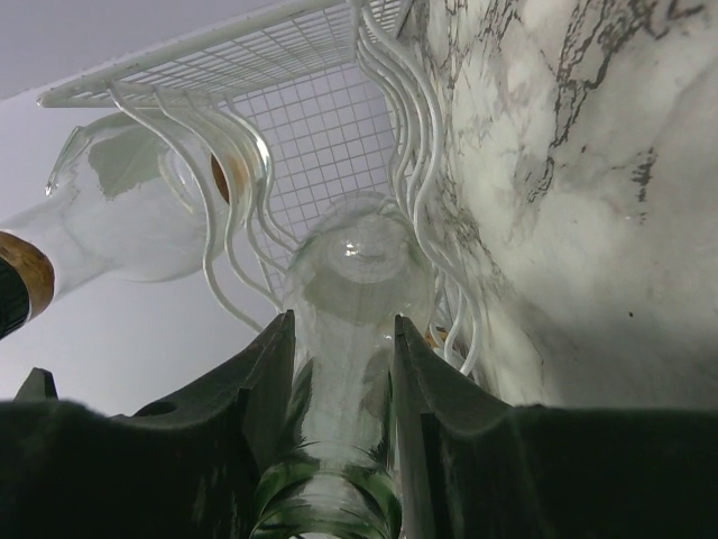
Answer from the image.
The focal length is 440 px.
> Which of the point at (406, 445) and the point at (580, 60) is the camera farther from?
The point at (406, 445)
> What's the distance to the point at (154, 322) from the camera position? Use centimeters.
62 centimeters
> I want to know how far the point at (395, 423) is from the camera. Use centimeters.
14 centimeters
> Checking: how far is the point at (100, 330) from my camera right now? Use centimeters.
63 centimeters
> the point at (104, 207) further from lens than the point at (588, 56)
Yep
